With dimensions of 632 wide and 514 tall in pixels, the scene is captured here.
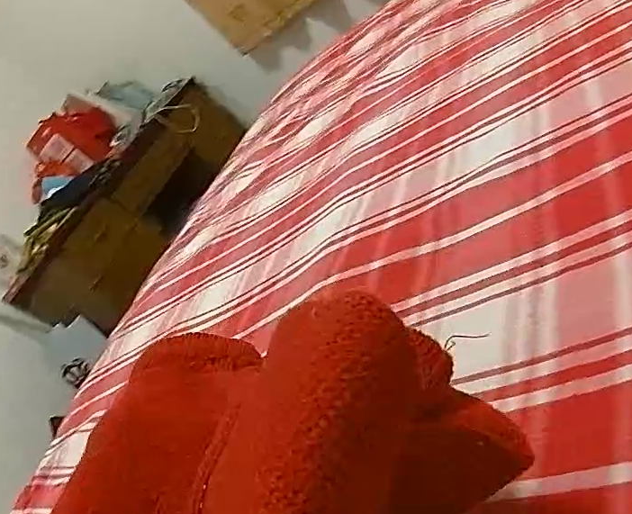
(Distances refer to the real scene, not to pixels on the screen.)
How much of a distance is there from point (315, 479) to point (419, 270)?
0.787ft

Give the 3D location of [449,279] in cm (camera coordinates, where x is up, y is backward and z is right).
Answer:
(-1.0, -29.5, 7.2)

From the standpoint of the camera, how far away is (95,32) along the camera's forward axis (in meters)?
2.44

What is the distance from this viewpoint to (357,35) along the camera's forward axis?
1.09 metres

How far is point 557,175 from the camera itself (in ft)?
0.94

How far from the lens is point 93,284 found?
1.82 meters

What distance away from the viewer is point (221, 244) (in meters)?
0.69

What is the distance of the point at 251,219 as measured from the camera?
2.201 feet

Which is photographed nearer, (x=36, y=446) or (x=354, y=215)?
(x=354, y=215)

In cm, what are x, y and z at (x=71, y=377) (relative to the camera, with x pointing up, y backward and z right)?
(-47.0, -212.1, -102.5)

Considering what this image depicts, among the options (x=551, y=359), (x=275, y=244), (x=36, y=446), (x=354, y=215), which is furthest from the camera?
(x=36, y=446)

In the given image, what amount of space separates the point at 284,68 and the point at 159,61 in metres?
0.62

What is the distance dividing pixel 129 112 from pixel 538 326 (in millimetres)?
2587

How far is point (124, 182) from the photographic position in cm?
204.2

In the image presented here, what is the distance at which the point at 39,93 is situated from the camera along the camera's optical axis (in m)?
2.52

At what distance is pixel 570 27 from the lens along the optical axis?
1.358ft

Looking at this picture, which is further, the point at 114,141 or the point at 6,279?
the point at 114,141

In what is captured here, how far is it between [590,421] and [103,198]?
6.547ft

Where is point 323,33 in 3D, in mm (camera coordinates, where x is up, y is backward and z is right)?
(937, -2169, 44)

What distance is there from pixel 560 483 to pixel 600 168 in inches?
6.78

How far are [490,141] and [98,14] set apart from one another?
2.54 metres

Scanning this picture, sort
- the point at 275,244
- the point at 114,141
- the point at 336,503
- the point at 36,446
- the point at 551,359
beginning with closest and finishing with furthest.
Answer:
the point at 336,503, the point at 551,359, the point at 275,244, the point at 36,446, the point at 114,141

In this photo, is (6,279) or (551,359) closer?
(551,359)
